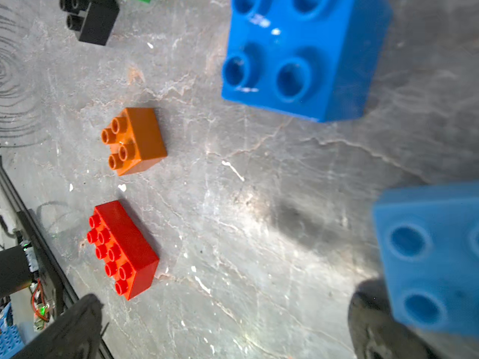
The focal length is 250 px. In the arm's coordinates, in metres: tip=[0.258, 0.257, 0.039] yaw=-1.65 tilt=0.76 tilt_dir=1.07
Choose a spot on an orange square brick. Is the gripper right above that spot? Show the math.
Orange square brick: pixel (133, 138)
Going straight down, the gripper lands at: (271, 267)
Offset right in the image ≈ -0.082 m
Offset up in the image ≈ 0.053 m
Image right, in the arm's axes = (cos(yaw), sin(yaw)) = (cos(-1.65), sin(-1.65)) = (-0.079, -0.997)
Image up, in the arm's axes = (-sin(yaw), cos(yaw)) = (0.997, -0.079)
Move = offset right × image right + offset up × image up = -0.082 × (-0.079, -0.997) + 0.053 × (0.997, -0.079) = (0.059, 0.078) m
Target = tip + move = (0.258, 0.257) + (0.059, 0.078) = (0.317, 0.335) m
Length of the move = √(0.059² + 0.078²) = 0.098 m
Lined up (within 0.02 m)? 0.098 ≥ 0.02, so no
